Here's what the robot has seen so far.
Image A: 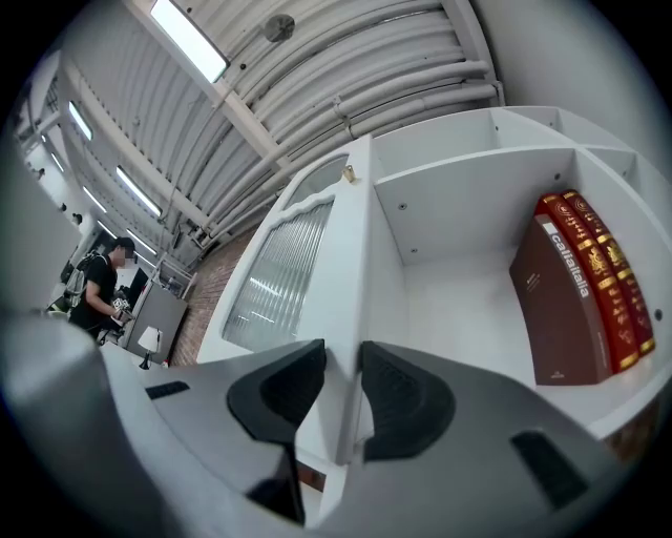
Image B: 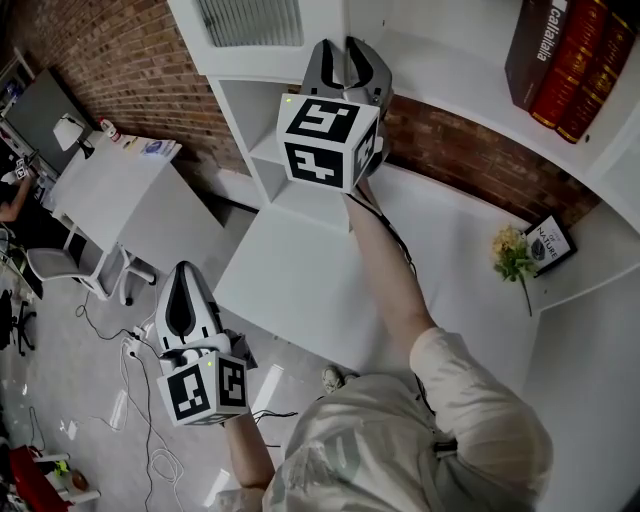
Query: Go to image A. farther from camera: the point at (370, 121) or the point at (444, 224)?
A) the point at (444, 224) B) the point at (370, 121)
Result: B)
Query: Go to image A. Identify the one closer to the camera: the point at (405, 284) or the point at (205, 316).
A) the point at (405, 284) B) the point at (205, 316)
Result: A)
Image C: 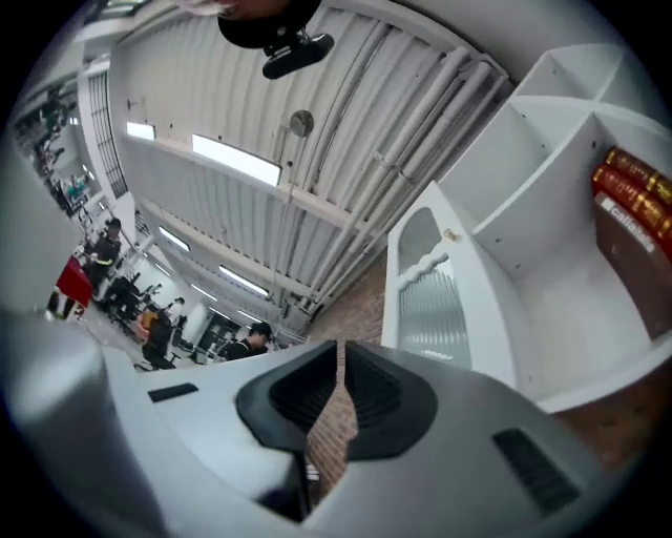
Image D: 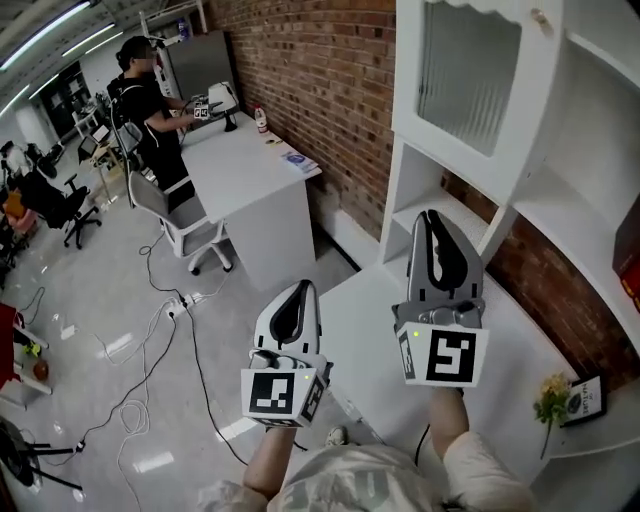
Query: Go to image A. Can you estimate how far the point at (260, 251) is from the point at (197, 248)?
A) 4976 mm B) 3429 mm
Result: B)
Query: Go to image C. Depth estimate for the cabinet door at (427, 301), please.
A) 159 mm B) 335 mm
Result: B)
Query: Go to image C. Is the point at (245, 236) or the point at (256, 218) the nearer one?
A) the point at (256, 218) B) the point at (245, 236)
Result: A)
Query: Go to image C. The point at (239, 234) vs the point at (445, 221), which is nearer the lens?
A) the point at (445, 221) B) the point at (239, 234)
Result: A)
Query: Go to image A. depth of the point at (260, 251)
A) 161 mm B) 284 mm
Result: B)
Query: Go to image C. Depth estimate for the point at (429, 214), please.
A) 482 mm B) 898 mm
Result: A)
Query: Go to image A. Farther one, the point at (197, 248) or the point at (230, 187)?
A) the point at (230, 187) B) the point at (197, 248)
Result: B)
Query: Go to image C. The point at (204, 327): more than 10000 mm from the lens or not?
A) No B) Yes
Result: A)
